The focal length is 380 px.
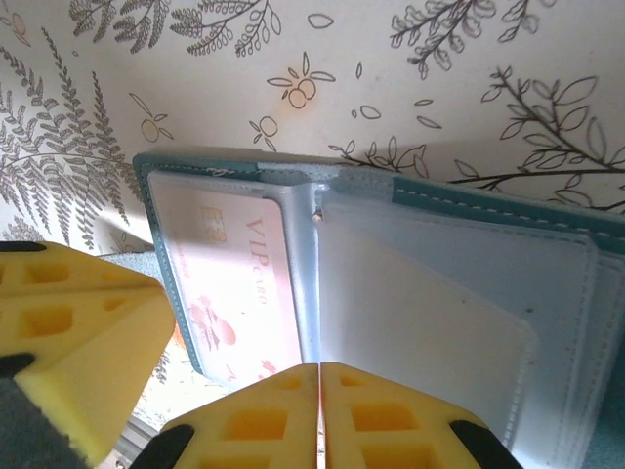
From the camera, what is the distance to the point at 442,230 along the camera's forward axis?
0.082m

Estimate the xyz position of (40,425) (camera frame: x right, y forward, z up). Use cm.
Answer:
(-5.5, 7.5, -3.8)

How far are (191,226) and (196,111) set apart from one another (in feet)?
0.122

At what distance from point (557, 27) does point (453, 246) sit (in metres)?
0.044

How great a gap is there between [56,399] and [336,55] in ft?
0.309

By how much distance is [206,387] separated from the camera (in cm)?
19.2

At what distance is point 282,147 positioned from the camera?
0.107 meters

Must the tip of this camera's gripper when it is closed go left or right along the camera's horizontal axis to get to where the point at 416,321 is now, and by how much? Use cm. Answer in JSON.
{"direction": "right", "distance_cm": 2.3}

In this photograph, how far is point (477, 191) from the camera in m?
0.083

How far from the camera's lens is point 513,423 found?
3.53 inches

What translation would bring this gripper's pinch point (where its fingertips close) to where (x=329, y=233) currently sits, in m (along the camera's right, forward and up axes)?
(0.003, 0.008, 0.036)

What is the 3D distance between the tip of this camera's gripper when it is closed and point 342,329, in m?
0.019

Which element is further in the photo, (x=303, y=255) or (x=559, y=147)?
(x=303, y=255)

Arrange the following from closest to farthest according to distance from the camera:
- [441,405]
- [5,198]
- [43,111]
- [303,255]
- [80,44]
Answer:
1. [441,405]
2. [303,255]
3. [80,44]
4. [43,111]
5. [5,198]

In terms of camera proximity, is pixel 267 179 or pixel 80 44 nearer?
pixel 267 179

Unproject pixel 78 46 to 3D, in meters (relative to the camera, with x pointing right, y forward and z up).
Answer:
(-0.084, 0.134, 0.067)

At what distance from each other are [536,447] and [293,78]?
0.355 feet

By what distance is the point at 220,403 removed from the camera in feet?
0.232

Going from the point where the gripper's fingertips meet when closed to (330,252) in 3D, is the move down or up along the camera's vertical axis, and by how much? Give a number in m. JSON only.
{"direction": "up", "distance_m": 0.031}

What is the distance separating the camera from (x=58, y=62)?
0.471 feet

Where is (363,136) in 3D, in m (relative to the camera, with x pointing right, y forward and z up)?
(0.012, 0.094, 0.024)

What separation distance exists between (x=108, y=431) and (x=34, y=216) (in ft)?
0.576

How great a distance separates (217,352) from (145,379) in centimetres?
5.6

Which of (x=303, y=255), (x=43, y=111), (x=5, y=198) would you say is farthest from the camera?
(x=5, y=198)

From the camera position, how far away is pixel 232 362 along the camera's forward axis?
0.152 m

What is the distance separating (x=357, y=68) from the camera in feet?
0.287

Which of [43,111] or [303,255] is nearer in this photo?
[303,255]
